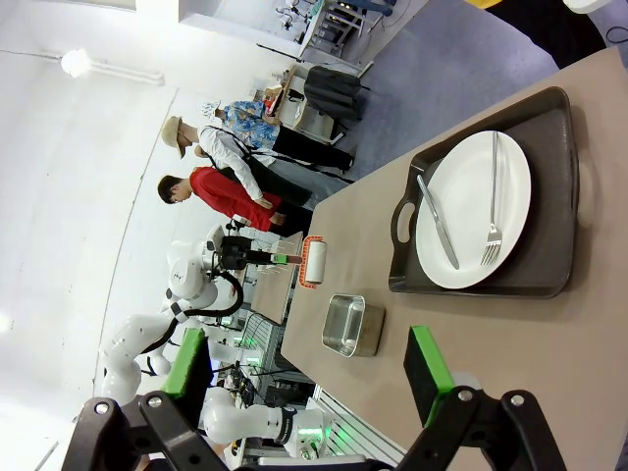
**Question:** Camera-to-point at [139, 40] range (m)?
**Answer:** about 3.47 m

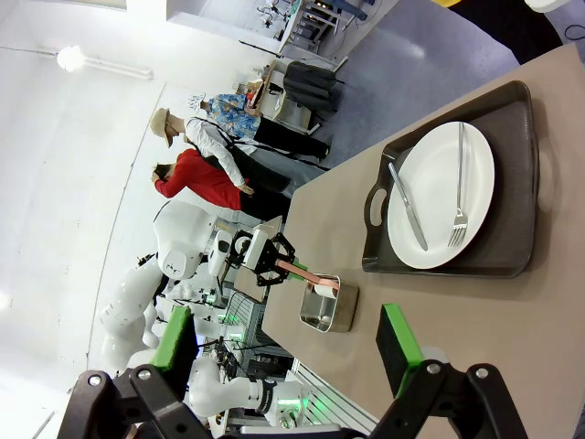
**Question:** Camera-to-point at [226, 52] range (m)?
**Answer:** about 3.86 m

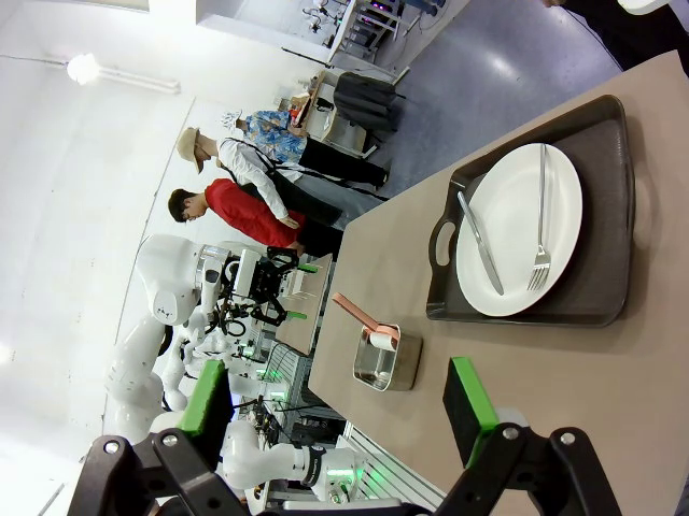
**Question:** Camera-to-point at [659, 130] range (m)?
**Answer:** about 0.33 m

